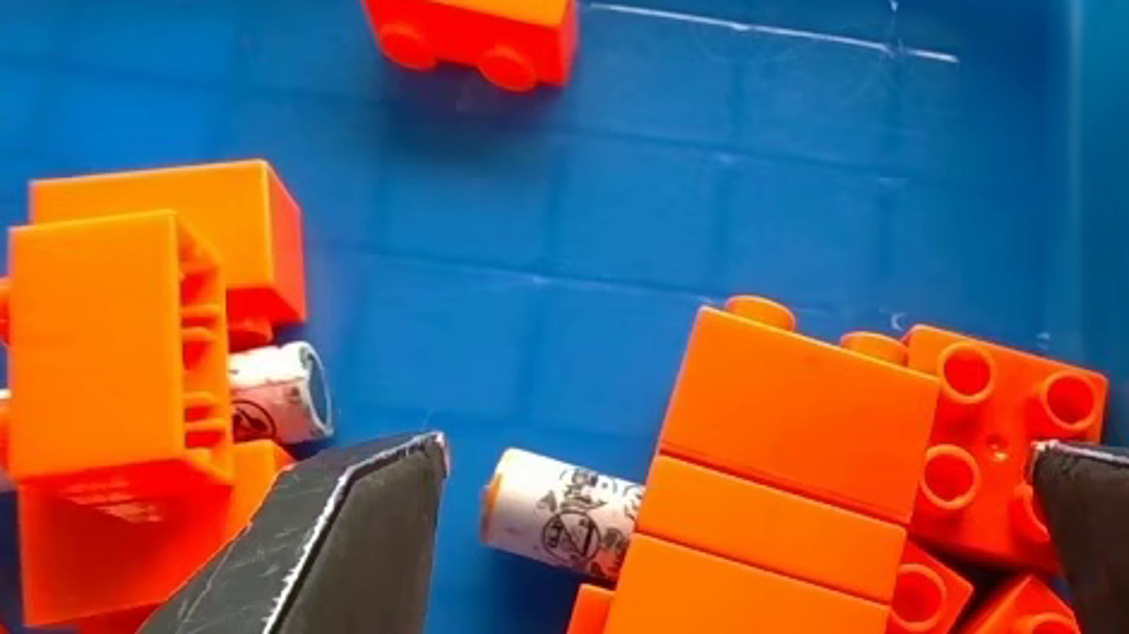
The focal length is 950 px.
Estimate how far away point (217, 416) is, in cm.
12.3
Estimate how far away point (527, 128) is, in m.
0.165
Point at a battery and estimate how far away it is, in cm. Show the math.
Position in the image: (556, 512)
Endpoints: (544, 560), (573, 463)
Span in the image = sqrt((573 - 544)^2 + (560 - 463)^2) = 101 px
Actual span: about 1.4 cm
Distance from the camera = focal length * actual span / span in the image = 950 * 1.4 / 101 = 13.2 cm
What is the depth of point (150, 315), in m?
0.116
